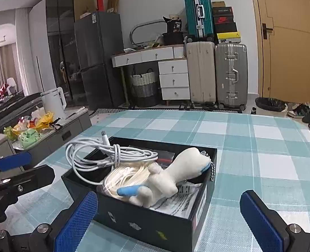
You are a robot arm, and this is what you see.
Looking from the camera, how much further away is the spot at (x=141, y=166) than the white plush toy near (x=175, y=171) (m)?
Around 0.042 metres deeper.

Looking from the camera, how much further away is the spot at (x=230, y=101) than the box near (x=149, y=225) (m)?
Around 1.603 metres deeper.

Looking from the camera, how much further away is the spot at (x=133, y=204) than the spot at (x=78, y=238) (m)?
Around 0.078 metres deeper.

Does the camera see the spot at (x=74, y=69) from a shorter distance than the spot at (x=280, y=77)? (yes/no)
no

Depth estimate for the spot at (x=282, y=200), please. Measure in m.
The camera is 0.188 metres from the spot at (x=282, y=200).

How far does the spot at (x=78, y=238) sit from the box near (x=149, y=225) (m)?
Estimated: 0.094 metres.

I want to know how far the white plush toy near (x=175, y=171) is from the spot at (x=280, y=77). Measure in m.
~2.392 metres

